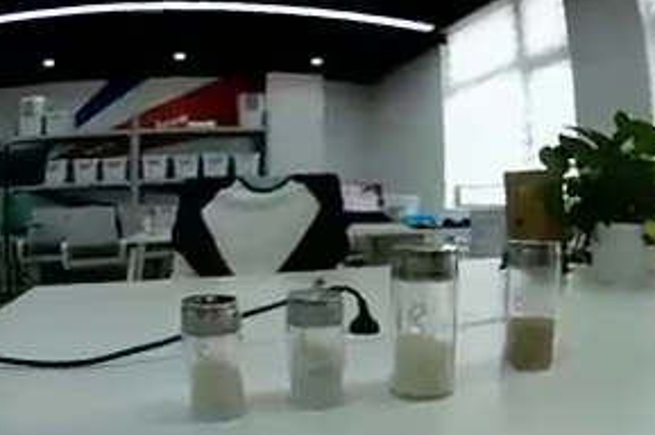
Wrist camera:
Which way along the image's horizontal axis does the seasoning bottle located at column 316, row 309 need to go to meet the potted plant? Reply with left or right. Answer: Right.
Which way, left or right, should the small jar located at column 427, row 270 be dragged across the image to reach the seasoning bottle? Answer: Left.
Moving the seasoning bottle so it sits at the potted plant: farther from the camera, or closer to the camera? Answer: Farther.
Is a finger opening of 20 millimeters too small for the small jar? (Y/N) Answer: Y.
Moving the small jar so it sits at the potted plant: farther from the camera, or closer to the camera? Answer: Farther.
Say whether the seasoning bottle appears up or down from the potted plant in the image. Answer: Down.
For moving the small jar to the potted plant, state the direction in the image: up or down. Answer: Up.
